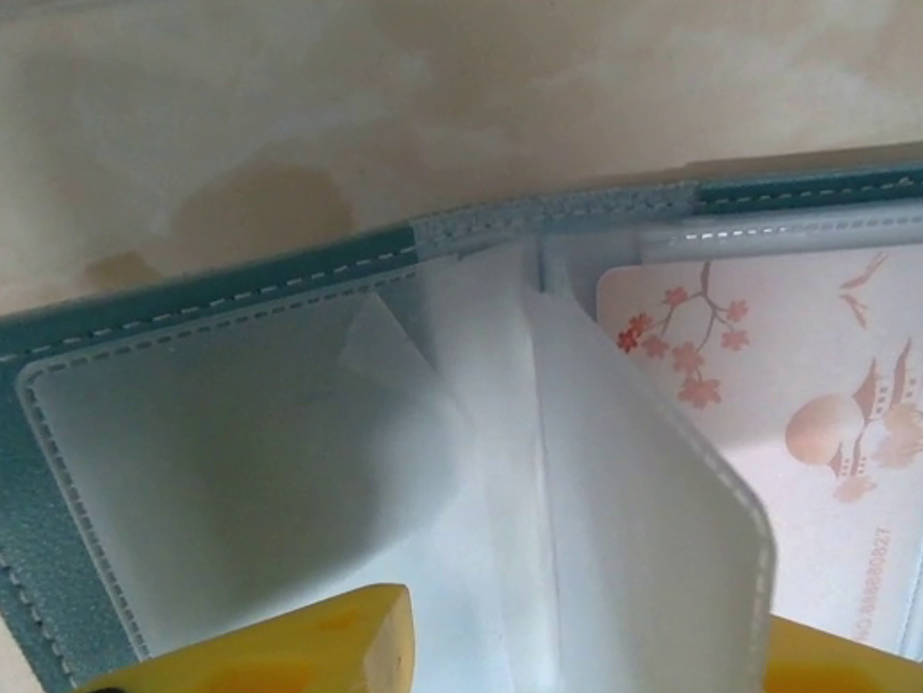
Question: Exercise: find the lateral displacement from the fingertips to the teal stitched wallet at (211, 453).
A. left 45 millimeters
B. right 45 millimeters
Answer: A

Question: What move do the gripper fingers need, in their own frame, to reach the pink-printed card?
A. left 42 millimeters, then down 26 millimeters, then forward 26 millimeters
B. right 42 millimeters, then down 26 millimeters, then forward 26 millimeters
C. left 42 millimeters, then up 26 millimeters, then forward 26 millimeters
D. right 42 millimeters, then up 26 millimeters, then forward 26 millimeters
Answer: D

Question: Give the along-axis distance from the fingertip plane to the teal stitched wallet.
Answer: 12 millimeters

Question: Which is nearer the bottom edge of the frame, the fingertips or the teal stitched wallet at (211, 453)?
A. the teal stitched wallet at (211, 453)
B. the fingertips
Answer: B

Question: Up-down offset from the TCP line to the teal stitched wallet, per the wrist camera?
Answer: up 18 millimeters

